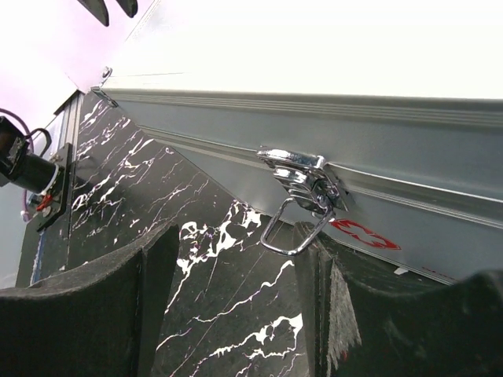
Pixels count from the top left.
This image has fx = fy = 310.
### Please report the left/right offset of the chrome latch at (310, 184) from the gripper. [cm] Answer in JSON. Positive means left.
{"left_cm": -2.9}

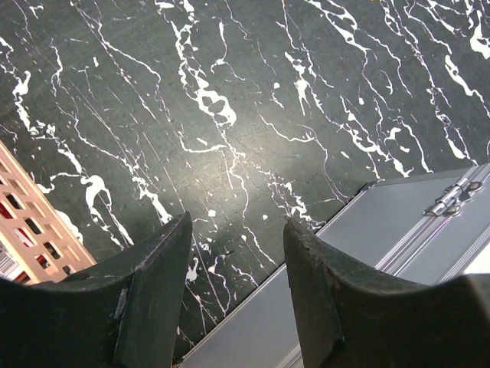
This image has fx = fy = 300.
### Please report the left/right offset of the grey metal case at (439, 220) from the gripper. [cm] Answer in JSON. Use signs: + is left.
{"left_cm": -11.7}

